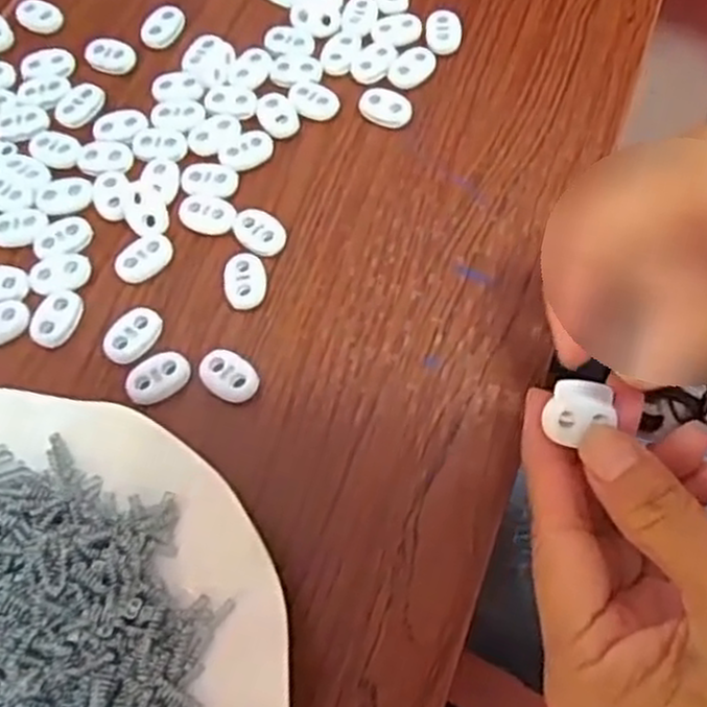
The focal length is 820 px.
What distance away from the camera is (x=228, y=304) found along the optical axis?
0.310 meters

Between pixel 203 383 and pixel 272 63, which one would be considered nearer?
pixel 203 383

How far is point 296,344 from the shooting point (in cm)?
30.4

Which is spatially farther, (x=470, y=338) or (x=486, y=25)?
(x=486, y=25)

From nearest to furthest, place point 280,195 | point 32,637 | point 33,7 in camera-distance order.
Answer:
1. point 32,637
2. point 280,195
3. point 33,7

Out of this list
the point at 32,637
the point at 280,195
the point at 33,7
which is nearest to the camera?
the point at 32,637

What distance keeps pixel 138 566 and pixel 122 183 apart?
15.6 centimetres

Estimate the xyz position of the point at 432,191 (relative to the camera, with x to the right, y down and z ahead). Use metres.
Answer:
(0.032, -0.065, 0.324)

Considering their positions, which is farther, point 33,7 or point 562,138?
point 33,7

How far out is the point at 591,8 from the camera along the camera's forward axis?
352 mm

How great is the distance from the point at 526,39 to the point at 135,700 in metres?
0.293

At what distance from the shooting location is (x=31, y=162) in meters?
0.345

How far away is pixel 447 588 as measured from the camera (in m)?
0.259

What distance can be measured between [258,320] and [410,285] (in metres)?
0.058

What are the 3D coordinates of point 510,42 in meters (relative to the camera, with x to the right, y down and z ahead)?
(0.069, -0.137, 0.351)

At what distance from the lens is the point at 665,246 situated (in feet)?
0.712

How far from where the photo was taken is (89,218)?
0.334 m

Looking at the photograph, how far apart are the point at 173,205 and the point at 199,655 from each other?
0.560 feet

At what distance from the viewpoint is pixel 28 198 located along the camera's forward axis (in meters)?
0.337

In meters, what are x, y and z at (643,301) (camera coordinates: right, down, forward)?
(0.081, -0.015, 0.222)

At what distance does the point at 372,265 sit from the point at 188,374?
79 millimetres

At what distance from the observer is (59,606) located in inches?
10.03

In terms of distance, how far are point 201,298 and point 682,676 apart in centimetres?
20.5
